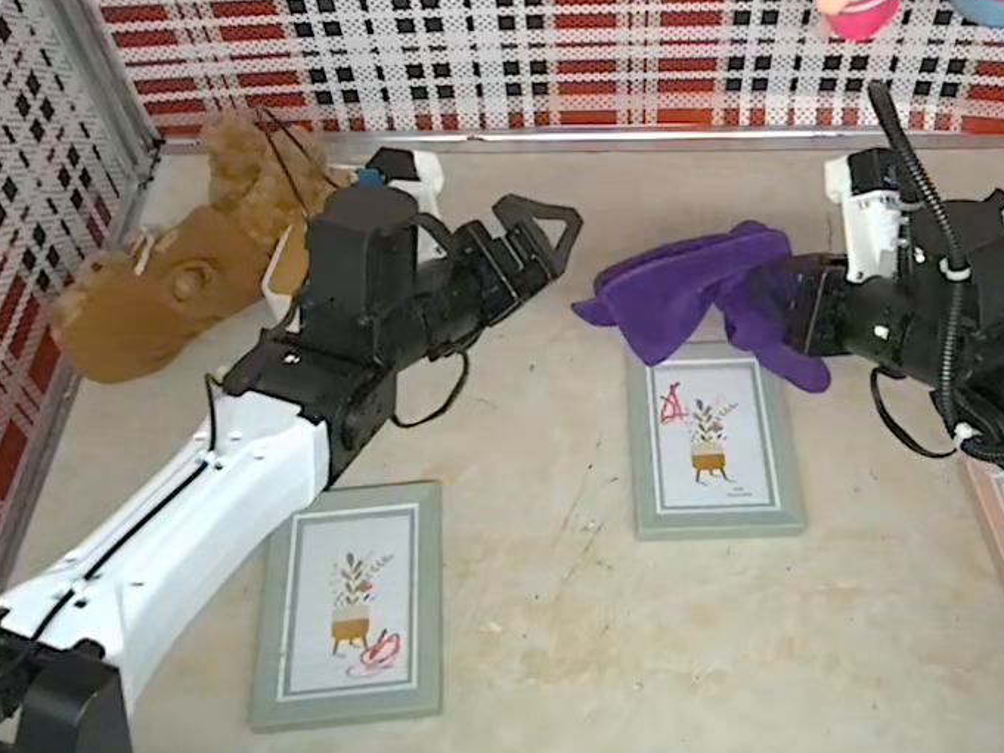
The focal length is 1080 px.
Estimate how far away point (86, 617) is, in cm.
45.2
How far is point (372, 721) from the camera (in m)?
0.845
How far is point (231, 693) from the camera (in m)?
0.858
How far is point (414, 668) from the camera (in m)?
0.848
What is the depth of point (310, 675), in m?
0.850
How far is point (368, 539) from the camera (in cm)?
92.1
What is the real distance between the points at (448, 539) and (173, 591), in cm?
46.4
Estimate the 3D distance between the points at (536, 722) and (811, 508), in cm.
29.2
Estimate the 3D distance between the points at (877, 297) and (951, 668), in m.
0.347
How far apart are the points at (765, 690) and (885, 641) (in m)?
0.106
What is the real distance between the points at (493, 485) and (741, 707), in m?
0.282
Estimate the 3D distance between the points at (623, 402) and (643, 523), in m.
0.128
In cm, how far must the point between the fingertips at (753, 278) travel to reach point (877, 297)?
12.8
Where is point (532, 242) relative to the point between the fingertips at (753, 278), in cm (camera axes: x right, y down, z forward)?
-16.3, -2.7, -10.3
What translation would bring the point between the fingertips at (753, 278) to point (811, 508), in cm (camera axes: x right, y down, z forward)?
6.5, 20.5, 11.0
